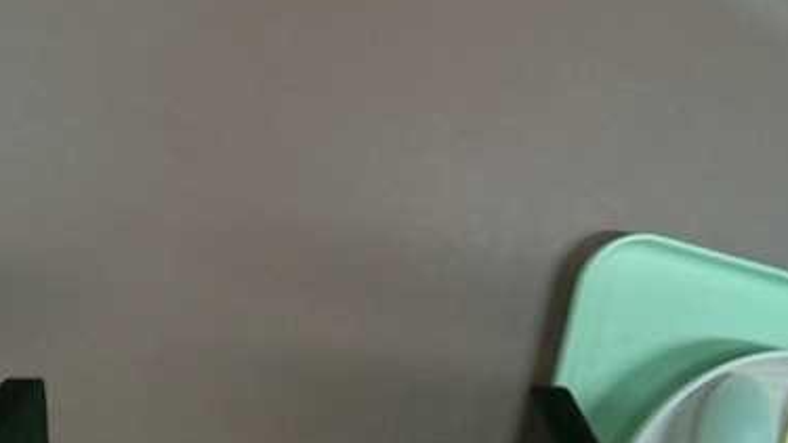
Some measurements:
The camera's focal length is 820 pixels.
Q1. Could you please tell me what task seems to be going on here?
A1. The gripper seems to be moving over a surface near some dishes, but the exact task isn't clear.

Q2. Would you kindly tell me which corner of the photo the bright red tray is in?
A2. The tray is green, at bottom right.

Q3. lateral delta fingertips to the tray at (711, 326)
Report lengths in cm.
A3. 19.4cm to the right, more or less.

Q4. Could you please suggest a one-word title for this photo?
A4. Tableware

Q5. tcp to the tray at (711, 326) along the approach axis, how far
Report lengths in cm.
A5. 23.3cm ahead.

